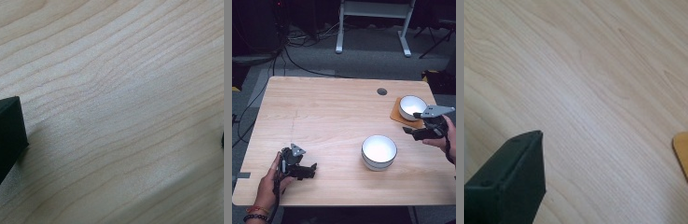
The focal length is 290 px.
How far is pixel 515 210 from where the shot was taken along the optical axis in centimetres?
7.5

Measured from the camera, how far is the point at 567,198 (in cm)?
21.3

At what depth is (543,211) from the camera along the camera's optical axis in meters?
0.206

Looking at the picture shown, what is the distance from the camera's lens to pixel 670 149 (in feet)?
0.804

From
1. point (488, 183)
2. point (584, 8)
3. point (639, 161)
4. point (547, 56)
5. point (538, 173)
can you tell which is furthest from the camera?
point (584, 8)

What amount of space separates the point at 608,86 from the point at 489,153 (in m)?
0.124

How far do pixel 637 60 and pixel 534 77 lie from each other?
0.362ft

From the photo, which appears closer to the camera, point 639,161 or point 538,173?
point 538,173

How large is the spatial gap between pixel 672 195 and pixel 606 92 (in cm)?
11.3

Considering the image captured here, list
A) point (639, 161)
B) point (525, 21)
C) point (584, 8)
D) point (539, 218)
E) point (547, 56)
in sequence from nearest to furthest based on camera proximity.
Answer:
point (539, 218) < point (639, 161) < point (547, 56) < point (525, 21) < point (584, 8)

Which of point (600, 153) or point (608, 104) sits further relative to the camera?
point (608, 104)

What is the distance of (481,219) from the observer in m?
0.068

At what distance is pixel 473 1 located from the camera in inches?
13.07

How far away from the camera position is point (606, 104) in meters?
0.267

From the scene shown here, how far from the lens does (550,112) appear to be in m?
0.256

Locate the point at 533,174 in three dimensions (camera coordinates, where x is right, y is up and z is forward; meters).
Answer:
(-0.013, -0.019, 0.089)

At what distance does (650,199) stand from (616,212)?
0.030 m

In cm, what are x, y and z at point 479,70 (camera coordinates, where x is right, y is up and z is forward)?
(-8.7, 3.7, 27.7)

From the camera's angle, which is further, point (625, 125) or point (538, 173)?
point (625, 125)

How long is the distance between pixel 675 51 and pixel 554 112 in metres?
0.163

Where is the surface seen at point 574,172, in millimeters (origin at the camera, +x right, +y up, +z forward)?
(-1, -47, 226)

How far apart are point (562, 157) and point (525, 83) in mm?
82

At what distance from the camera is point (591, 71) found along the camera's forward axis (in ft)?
0.950
